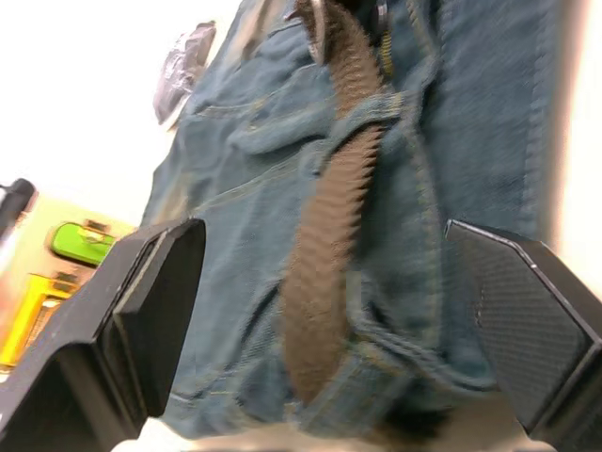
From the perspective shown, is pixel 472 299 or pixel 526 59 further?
pixel 526 59

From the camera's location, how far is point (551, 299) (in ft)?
0.215

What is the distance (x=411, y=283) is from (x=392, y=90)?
82 millimetres

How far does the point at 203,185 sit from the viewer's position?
0.323 metres

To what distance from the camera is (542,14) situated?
0.121 metres

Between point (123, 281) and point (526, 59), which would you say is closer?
point (123, 281)

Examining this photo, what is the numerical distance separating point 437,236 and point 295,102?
5.29 inches

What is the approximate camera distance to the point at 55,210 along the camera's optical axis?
567 millimetres

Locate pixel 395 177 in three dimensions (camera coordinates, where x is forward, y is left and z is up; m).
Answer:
(0.136, -0.035, 0.017)

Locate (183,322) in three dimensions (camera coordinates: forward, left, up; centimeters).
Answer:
(8.2, 2.6, -2.2)

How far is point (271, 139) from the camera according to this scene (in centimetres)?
22.9

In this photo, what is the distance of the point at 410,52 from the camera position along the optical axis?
0.149 meters

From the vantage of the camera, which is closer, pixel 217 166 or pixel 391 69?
pixel 391 69

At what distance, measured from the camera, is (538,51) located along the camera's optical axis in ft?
0.386

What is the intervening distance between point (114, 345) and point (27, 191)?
738 mm

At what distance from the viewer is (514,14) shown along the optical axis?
12.6 cm
